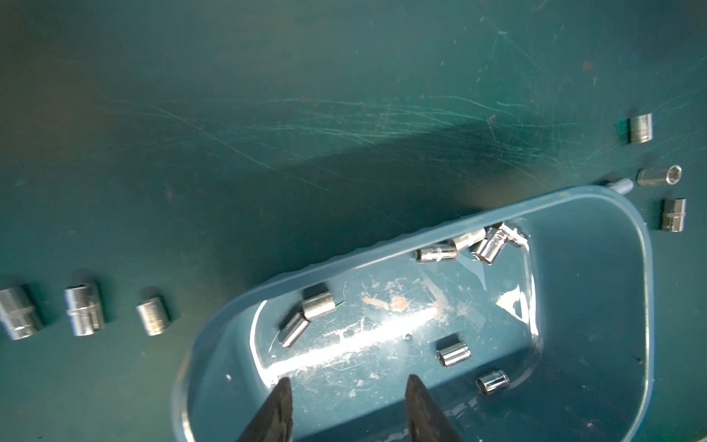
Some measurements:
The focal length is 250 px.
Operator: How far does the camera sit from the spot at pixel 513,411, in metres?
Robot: It's about 0.19 metres away.
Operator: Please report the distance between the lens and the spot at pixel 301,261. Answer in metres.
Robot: About 0.16 metres from the camera.
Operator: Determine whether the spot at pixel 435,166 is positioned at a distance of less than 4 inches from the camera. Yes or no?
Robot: no
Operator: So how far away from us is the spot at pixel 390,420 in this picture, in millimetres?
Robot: It's about 188 millimetres away.
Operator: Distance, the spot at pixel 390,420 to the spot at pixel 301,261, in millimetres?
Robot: Approximately 134 millimetres.
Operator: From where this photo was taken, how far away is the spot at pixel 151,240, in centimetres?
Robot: Roughly 14 centimetres from the viewpoint.
